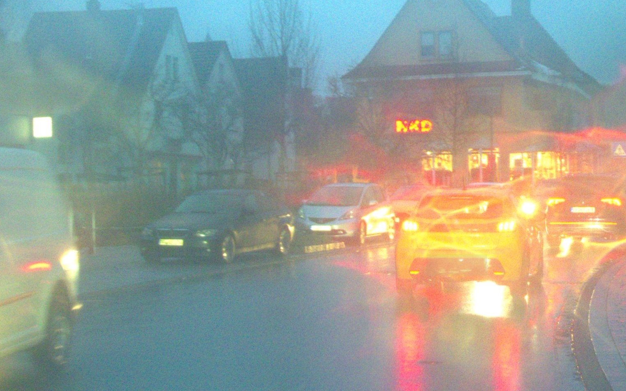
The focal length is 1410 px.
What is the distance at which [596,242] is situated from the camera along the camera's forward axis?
2992 centimetres

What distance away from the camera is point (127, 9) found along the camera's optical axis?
75.0 metres

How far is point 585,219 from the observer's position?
30077 millimetres

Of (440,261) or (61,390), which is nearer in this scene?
(61,390)

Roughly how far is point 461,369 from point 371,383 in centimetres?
699

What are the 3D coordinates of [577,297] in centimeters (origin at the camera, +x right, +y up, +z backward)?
(567, -217, -3016)

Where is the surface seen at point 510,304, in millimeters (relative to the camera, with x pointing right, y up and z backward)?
(2436, -1334, -17363)

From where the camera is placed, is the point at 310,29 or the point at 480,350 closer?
the point at 480,350

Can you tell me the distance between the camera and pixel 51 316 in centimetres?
1097

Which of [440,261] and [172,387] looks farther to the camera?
[440,261]

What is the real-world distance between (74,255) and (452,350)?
7.16 meters

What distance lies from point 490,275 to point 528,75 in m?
58.0

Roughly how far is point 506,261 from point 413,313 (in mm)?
1327

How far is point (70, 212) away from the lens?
11.8m

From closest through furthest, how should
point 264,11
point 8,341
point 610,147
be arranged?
1. point 8,341
2. point 264,11
3. point 610,147

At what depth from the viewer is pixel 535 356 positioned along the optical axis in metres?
17.2

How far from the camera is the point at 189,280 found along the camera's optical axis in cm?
2685

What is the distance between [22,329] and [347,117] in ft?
116

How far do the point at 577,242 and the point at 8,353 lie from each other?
2162 cm

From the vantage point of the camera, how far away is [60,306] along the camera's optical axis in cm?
1118

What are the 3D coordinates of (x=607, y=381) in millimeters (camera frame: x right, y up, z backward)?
(2220, -1395, -10608)

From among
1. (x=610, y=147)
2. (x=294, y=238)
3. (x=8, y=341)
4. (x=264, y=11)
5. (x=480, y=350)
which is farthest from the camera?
(x=610, y=147)

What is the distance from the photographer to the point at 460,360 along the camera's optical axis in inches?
690
